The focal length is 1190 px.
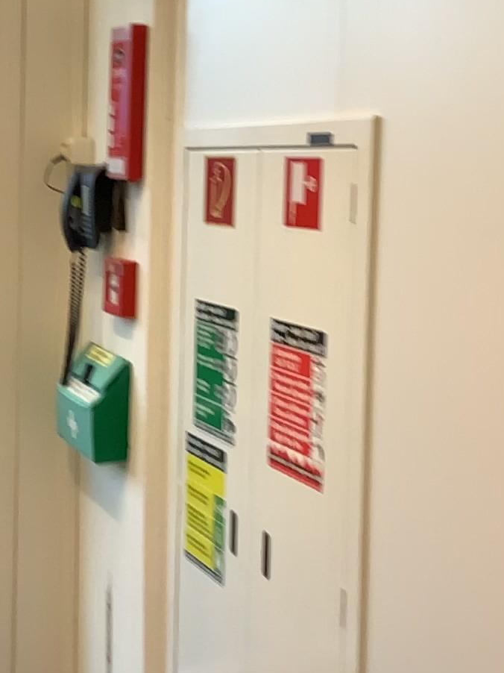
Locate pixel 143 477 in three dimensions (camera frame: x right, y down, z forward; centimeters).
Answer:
(-26, 33, 284)

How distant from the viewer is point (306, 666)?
7.29 ft

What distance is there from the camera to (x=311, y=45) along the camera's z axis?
2.13 metres

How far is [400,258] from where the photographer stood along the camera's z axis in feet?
6.32

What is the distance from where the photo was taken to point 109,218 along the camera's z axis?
9.75ft

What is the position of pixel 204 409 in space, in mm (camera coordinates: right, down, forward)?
(-102, 156, 2586)

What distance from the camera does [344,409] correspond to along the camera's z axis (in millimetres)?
2073

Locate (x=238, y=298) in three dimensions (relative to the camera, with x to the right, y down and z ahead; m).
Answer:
(-0.03, -0.08, 2.41)

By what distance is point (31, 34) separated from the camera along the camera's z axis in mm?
3045

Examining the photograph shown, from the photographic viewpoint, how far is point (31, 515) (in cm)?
323

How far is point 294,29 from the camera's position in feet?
7.15

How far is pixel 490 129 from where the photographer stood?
5.57ft
